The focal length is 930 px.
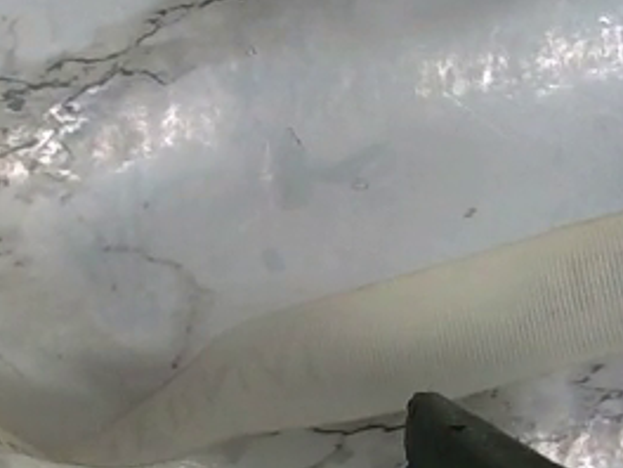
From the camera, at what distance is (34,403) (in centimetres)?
19.0

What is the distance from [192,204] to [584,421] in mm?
87

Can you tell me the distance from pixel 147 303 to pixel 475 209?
0.067 meters

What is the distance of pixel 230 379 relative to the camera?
18.7 cm

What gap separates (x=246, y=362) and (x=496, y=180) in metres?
0.060

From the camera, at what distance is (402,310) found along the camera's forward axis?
185 millimetres

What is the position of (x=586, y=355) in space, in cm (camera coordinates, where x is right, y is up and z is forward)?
(5.1, -2.3, 18.3)

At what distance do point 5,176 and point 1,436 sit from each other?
0.056m

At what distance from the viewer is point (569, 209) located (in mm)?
182

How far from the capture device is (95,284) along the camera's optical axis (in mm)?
188

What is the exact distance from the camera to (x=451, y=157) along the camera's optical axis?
0.182 meters

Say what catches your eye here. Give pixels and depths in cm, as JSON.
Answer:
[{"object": "marble", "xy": [126, 34], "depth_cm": 18.4}]

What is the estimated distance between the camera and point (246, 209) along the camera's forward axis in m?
0.185

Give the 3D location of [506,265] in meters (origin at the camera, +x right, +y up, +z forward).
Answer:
(0.036, -0.006, 0.183)

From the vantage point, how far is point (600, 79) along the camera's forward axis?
0.180 m
